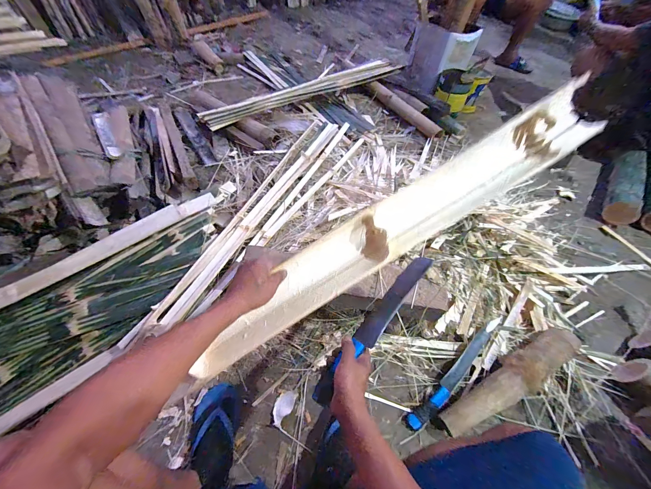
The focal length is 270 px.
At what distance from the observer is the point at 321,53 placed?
2211 millimetres

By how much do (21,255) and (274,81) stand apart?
1608 millimetres

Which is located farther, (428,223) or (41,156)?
(41,156)

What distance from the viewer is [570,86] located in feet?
1.891

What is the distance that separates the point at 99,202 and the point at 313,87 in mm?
1293

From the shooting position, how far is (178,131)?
134.1 centimetres

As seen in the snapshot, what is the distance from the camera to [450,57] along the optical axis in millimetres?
1611

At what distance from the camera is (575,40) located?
5.670ft

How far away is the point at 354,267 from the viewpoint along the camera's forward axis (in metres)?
0.546

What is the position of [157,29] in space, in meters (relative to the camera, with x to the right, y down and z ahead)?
(-1.201, -1.541, 1.961)

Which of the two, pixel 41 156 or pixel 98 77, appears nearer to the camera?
pixel 41 156

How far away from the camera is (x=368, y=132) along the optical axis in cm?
138.5

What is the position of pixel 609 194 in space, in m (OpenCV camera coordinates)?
(1.220, -0.214, 1.173)

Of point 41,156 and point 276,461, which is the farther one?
point 41,156

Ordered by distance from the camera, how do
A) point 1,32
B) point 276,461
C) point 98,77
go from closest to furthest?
point 276,461 < point 1,32 < point 98,77

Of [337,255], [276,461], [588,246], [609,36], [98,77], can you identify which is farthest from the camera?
[98,77]

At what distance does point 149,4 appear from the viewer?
186.4 centimetres

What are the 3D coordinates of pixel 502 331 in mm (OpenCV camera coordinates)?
(528, 261, 817)

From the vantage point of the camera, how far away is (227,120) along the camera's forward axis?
54.37 inches

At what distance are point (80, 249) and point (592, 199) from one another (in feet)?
6.677

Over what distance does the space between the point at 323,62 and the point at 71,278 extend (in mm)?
2107

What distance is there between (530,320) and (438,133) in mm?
1008

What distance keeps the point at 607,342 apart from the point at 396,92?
4.984 ft
